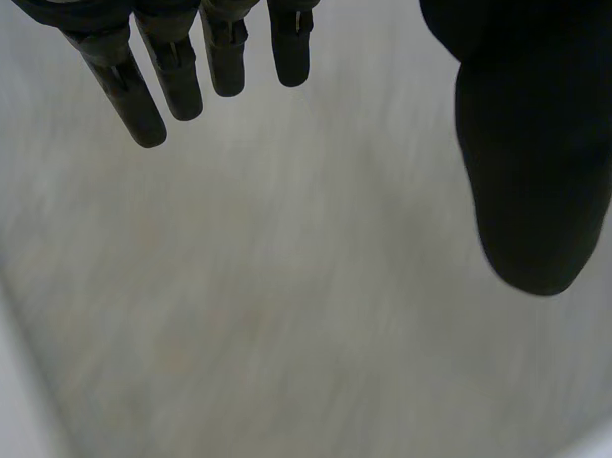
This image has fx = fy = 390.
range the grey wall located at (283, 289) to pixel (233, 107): 310 mm.
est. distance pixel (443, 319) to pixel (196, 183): 443 mm.
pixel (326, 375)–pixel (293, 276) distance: 155 mm.
